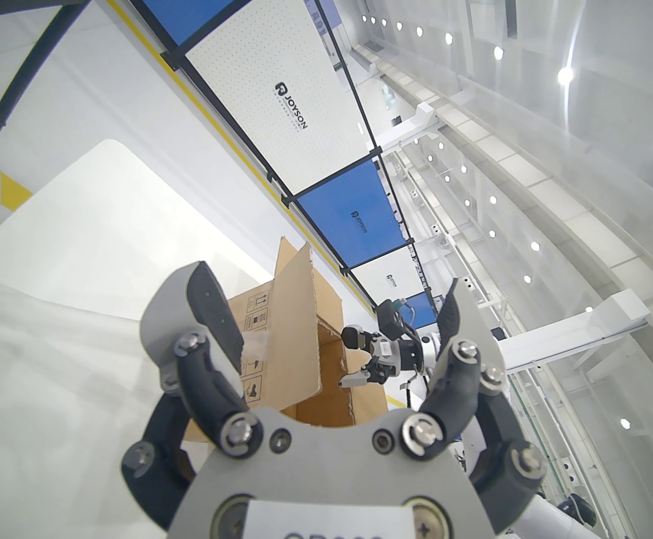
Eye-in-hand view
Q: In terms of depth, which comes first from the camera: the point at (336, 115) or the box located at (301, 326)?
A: The box located at (301, 326)
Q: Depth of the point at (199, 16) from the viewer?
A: Around 1.56 meters
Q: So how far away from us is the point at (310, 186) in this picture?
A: Around 2.64 meters
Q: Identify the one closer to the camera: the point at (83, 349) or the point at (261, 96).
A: The point at (83, 349)
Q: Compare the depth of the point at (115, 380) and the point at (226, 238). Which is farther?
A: The point at (226, 238)
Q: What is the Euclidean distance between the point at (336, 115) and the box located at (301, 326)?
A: Around 2.34 meters
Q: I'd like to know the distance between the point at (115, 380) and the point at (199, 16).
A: Around 2.38 meters
